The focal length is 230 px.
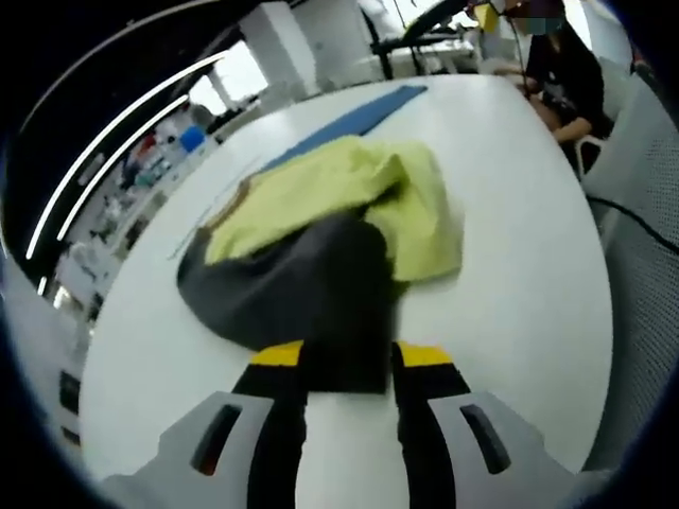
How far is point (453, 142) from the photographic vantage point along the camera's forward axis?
23.3 centimetres

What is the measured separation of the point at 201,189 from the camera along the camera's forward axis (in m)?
0.52

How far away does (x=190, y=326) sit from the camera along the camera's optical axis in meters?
0.20

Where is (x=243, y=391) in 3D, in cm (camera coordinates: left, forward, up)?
(3.7, 6.2, -5.1)

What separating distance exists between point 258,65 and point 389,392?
517.5 centimetres

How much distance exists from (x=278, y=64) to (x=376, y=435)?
4.75 meters

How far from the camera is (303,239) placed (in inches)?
6.09

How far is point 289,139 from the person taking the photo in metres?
0.45

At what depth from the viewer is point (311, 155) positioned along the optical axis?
32.6 centimetres

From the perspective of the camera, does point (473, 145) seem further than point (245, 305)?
Yes

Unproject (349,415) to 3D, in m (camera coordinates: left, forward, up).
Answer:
(-0.001, 0.108, -0.098)

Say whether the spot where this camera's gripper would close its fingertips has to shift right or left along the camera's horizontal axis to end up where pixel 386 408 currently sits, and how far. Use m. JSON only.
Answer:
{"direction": "right", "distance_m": 0.024}

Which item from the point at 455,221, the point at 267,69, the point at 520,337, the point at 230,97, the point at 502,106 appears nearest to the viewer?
the point at 520,337

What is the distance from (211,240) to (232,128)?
2571 millimetres

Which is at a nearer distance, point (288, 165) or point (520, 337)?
point (520, 337)

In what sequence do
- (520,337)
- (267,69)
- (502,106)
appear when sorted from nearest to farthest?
(520,337), (502,106), (267,69)

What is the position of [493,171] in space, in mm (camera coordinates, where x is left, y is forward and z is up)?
(-146, 182, 79)

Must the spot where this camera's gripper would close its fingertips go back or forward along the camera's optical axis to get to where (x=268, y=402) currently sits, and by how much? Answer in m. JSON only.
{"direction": "back", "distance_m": 0.066}

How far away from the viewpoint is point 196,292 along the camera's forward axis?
19.8 centimetres

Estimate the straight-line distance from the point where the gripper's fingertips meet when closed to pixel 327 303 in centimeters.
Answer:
2.2

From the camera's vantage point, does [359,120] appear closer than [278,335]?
No

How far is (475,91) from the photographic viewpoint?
12.96 inches

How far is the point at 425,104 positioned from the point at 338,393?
44.8 cm

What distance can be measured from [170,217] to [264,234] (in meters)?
0.53

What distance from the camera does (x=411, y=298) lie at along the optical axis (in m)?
0.14

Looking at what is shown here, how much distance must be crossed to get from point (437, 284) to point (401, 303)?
0.03 meters

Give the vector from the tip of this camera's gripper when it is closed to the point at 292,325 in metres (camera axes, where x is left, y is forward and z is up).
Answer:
(0.032, 0.005, 0.004)
